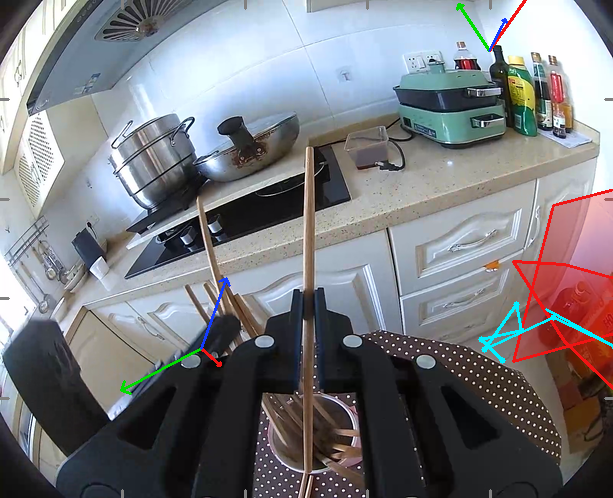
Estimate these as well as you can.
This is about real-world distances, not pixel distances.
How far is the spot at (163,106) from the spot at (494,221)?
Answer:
118.9 cm.
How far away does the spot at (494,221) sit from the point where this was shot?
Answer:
39.5 cm.
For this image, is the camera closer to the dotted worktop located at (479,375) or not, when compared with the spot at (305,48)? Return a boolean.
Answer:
True
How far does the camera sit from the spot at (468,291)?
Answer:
52.7 cm.
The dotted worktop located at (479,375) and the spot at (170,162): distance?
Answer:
81.1 cm.
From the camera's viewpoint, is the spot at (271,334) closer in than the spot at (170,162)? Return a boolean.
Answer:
True
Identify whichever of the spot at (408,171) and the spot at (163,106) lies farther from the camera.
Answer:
The spot at (163,106).
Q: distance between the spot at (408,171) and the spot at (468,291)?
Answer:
37.4 cm.
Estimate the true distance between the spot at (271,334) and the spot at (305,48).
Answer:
90.2 cm.
